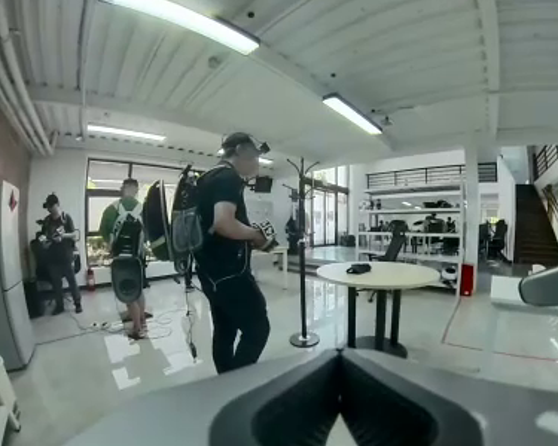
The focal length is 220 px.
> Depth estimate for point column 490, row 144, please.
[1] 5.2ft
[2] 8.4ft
2
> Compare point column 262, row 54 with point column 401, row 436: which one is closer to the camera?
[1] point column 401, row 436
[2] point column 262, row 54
1
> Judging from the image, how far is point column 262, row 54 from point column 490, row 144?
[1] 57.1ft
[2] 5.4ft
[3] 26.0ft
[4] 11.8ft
4
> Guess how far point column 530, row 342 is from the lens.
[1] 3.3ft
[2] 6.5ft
1
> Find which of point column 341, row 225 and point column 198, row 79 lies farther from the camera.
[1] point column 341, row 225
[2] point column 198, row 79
1
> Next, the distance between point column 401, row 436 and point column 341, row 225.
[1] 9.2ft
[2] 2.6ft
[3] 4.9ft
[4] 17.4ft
4
